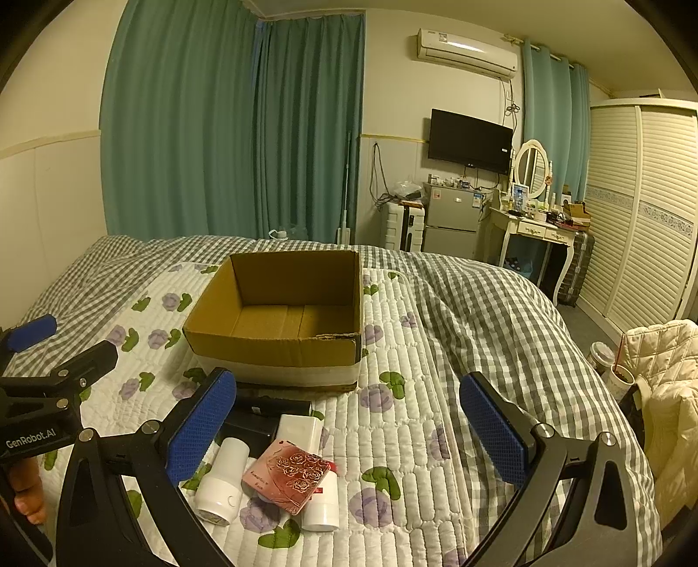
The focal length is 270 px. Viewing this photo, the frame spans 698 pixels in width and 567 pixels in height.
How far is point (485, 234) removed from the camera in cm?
199.5

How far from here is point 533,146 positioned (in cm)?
160.9

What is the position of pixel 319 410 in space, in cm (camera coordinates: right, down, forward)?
(-3.8, 15.1, 32.1)

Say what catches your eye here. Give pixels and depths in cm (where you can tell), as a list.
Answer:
- grey checked duvet [480, 314]: 37.4 cm
- white bottle [323, 502]: 19.2 cm
- pink rose-embossed case [292, 476]: 20.8 cm
- cup [620, 380]
- dressing table [537, 227]: 160.1 cm
- cream jacket [668, 393]

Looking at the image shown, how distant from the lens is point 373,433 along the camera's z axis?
276 millimetres

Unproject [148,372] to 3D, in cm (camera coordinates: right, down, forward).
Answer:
(-30.2, 11.9, 30.9)

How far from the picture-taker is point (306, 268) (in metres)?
0.432

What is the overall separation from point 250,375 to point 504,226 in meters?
1.971

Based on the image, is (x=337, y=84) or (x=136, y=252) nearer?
(x=136, y=252)

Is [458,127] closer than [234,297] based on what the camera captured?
No

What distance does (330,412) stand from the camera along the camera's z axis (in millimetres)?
318

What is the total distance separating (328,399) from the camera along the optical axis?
1.101 ft

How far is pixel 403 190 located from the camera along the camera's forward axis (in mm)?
1732

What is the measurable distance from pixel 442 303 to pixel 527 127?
2.289m

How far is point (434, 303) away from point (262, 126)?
2.239m

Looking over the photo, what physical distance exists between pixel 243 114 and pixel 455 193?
175.4 cm

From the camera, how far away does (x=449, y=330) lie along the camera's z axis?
389 mm

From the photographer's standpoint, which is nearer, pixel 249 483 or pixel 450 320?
pixel 249 483
